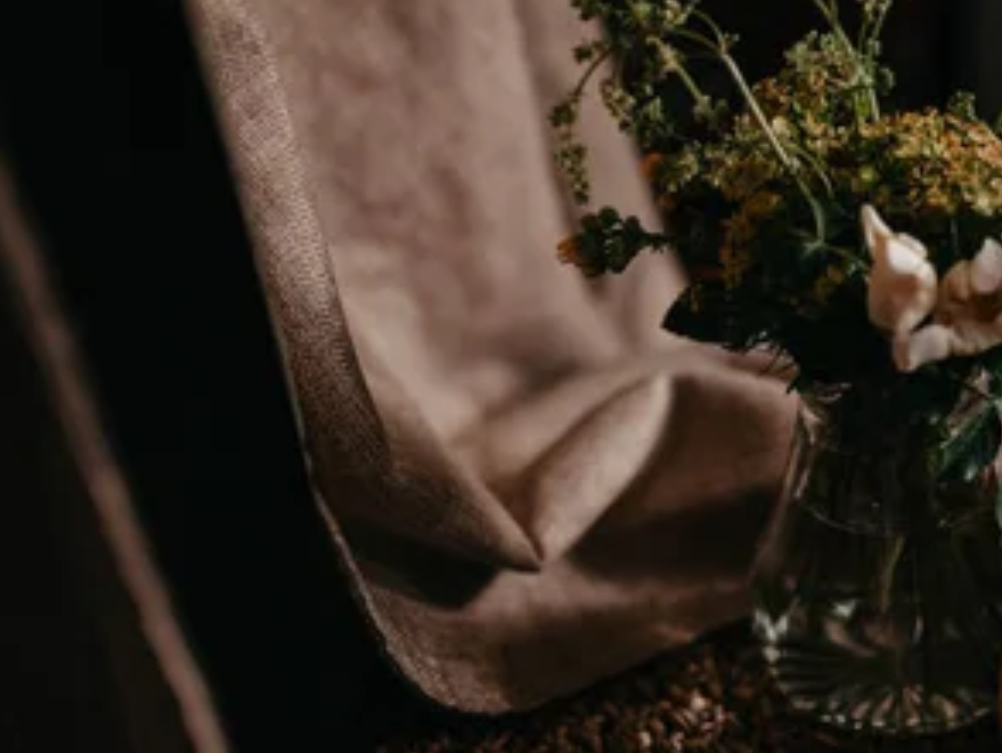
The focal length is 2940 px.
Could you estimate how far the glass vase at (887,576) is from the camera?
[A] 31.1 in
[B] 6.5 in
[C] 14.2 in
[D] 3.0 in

A

